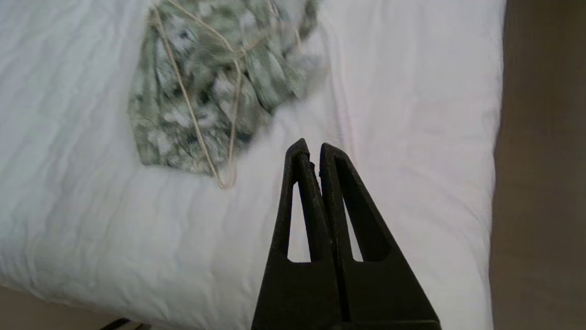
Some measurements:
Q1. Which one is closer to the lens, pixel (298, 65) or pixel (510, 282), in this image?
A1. pixel (298, 65)

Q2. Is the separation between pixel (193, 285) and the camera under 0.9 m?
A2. yep

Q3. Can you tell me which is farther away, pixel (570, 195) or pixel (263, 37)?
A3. pixel (570, 195)

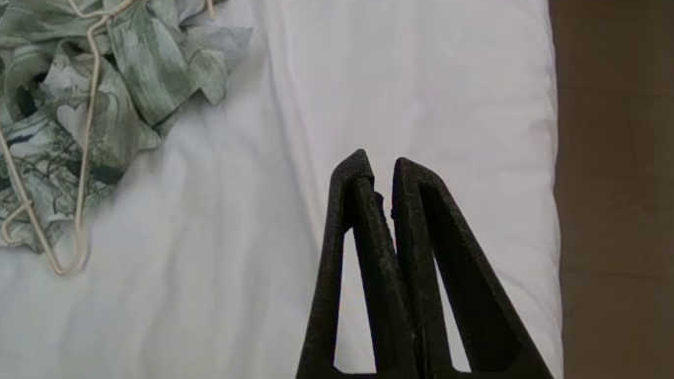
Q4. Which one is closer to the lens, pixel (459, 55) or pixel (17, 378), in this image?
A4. pixel (17, 378)

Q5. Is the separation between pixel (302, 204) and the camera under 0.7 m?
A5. yep

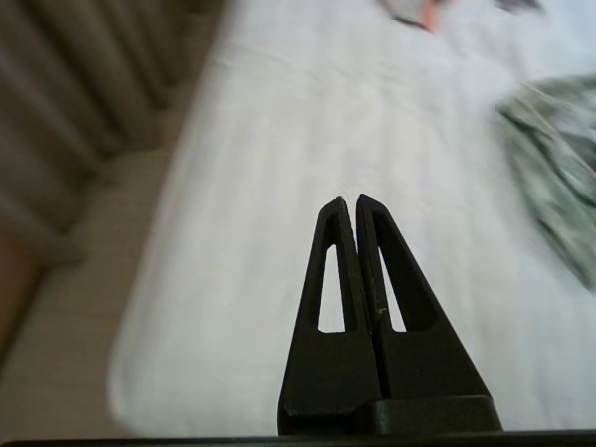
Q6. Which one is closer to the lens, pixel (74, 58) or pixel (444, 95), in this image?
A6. pixel (444, 95)

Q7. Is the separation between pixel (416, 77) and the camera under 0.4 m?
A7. nope

